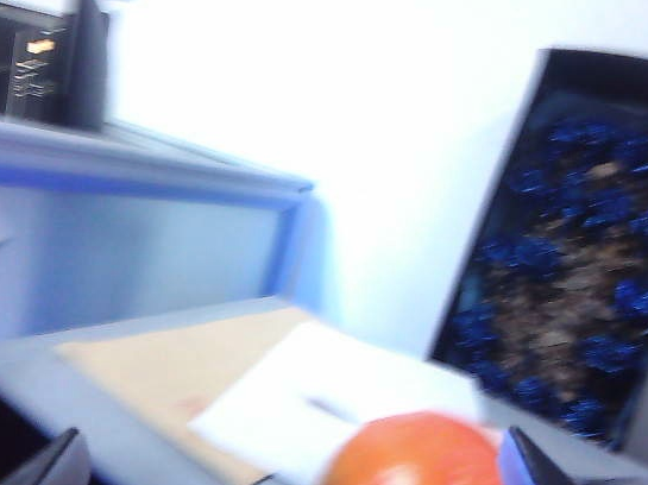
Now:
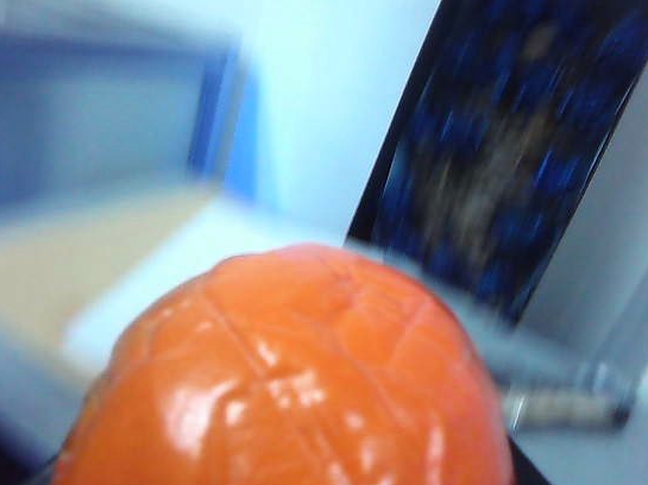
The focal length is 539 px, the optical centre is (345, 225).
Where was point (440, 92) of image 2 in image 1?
[511, 218]
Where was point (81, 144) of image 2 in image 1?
[169, 265]
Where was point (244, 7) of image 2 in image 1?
[319, 152]
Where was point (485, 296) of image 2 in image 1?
[578, 428]
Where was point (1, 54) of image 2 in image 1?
[118, 177]
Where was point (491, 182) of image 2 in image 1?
[572, 305]
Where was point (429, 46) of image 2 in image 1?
[500, 175]
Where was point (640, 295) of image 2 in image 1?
out of view
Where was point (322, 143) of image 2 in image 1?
[390, 273]
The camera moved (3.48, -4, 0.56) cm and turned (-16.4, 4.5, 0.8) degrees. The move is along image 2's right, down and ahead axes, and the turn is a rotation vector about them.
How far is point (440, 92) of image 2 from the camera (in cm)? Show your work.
Match in image 1: (511, 218)
Lens distortion: small
With the camera's turn undone = (511, 218) rotated by (16.4, -4.5, -0.8) degrees = (471, 58)
Shift in y = 58 - 92 = -34 px
Pixels from centre = 58 - 225 = -167 px
Depth = (focal length × move down - pixels from centre × move ahead) / shift = (539 × (-4) - (-167) × 0.56) / (-34) = (-2156 - (-93.52)) / (-34) = -2062.48 / (-34) = 60.7 cm
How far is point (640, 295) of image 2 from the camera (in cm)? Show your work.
Match in image 1: out of view, so can't triangulate
Estimated depth ≈ 63.0 cm
